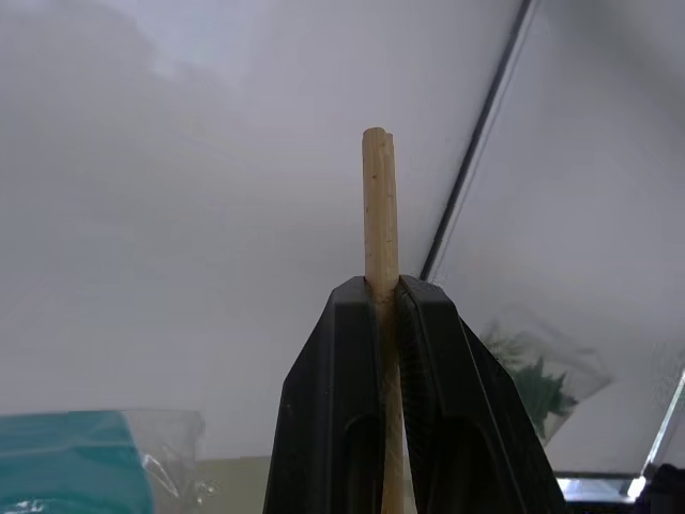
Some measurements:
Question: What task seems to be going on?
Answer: Holding or moving a thin wooden stick

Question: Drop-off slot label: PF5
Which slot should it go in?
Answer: Slot PF5

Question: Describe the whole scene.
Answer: A black two-jaw gripper holds a thin, light wooden stick pointing up in the middle of the view. Behind it is a pale, glossy surface crossed by a dark diagonal line. A teal item in clear plastic lies at the lower left, and something green and leaf-like in clear wrapping is at the right.

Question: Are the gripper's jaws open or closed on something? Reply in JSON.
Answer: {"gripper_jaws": "closed on something"}

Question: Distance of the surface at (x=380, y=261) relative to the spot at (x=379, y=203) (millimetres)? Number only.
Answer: 14

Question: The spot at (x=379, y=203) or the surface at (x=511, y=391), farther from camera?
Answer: spot at (x=379, y=203)

